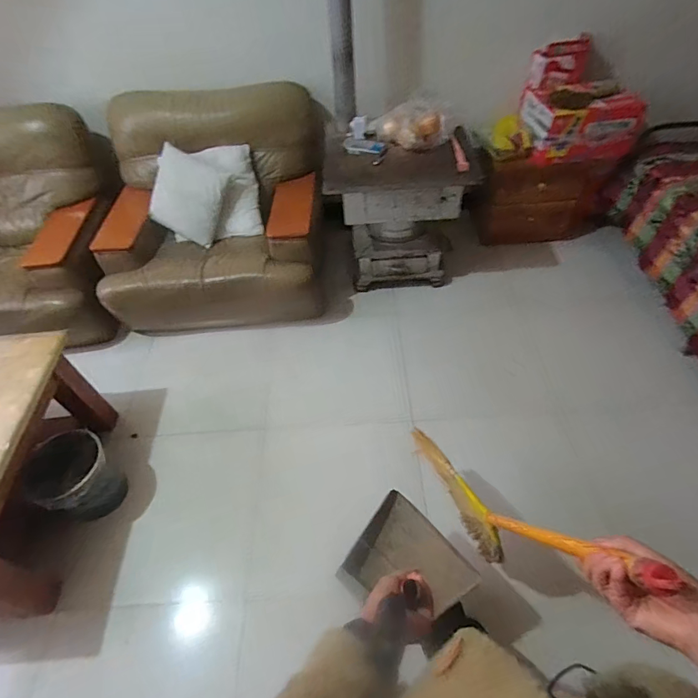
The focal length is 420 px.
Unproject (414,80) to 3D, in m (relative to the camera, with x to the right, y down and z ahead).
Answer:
(0.308, -1.259, 1.947)

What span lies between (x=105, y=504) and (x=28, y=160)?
62.88 inches

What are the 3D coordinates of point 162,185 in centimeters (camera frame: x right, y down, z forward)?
(-79.3, -69.6, 176.2)

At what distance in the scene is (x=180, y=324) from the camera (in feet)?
6.312

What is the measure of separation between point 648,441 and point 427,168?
150.3 cm

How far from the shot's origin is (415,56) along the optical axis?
1.858 metres

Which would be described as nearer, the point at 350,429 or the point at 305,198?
the point at 350,429

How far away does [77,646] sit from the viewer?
1255 millimetres

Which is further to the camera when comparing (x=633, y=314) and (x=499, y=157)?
(x=633, y=314)

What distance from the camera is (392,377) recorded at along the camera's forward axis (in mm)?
1824

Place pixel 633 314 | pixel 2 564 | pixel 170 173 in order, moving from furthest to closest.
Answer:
pixel 633 314
pixel 170 173
pixel 2 564

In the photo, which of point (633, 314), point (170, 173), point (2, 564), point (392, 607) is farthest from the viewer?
point (633, 314)

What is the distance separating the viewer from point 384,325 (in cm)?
185.3

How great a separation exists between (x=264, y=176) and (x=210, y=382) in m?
0.949

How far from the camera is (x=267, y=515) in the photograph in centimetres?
138.3

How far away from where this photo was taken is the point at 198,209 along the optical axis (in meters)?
1.810

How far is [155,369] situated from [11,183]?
3.554ft

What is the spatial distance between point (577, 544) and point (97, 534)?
1489mm

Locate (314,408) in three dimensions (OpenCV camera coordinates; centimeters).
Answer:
(-13.8, 23.4, 164.6)

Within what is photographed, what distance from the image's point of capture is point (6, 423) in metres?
1.217

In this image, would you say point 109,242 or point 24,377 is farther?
point 109,242

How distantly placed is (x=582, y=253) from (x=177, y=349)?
2.137m

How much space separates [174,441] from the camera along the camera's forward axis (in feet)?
5.557
